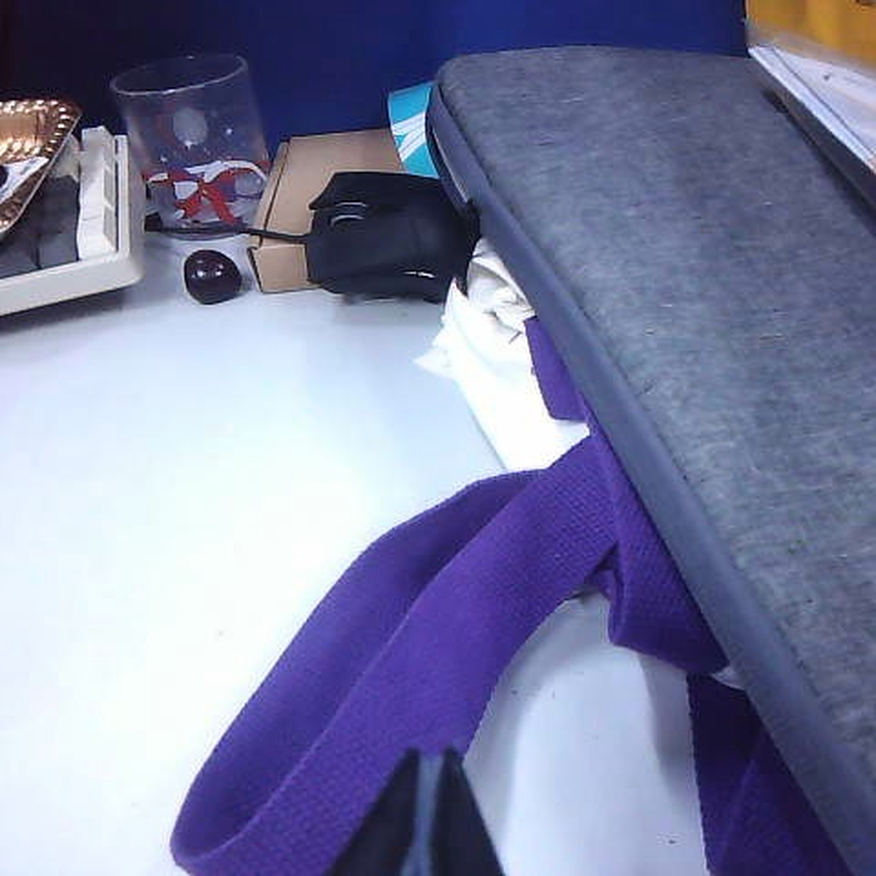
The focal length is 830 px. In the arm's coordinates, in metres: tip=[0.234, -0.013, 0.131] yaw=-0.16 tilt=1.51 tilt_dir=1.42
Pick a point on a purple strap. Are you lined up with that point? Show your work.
Purple strap: pixel (406, 674)
Going straight down, the gripper lands: below the picture
Offset right in the picture ≈ -0.026 m
Offset up in the picture ≈ 0.077 m
Picture right, in the arm's axes = (cos(yaw), sin(yaw)) = (cos(-0.16), sin(-0.16)) = (0.987, -0.159)
Picture up, in the arm's axes = (-sin(yaw), cos(yaw)) = (0.159, 0.987)
Move = offset right * picture right + offset up * picture up = -0.026 * (0.987, -0.159) + 0.077 * (0.159, 0.987) = (-0.013, 0.080) m
Target = tip + move = (0.234, -0.013) + (-0.013, 0.080) = (0.221, 0.067) m
Distance to move = sqrt((-0.013)^2 + 0.080^2) = 0.081 m
Lined up (within 0.02 m)? 0.081 >= 0.02, so no
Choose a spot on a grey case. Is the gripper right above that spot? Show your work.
Grey case: pixel (771, 364)
Going straight down, the gripper lands: below the picture
Offset right in the picture ≈ 0.074 m
Offset up in the picture ≈ 0.141 m
Picture right, in the arm's axes = (cos(yaw), sin(yaw)) = (cos(-0.16), sin(-0.16)) = (0.987, -0.159)
Picture up, in the arm's axes = (-sin(yaw), cos(yaw)) = (0.159, 0.987)
Move = offset right * picture right + offset up * picture up = 0.074 * (0.987, -0.159) + 0.141 * (0.159, 0.987) = (0.095, 0.127) m
Target = tip + move = (0.234, -0.013) + (0.095, 0.127) = (0.329, 0.114) m
Distance to move = sqrt(0.095^2 + 0.127^2) = 0.159 m
Lined up (within 0.02 m)? 0.159 >= 0.02, so no
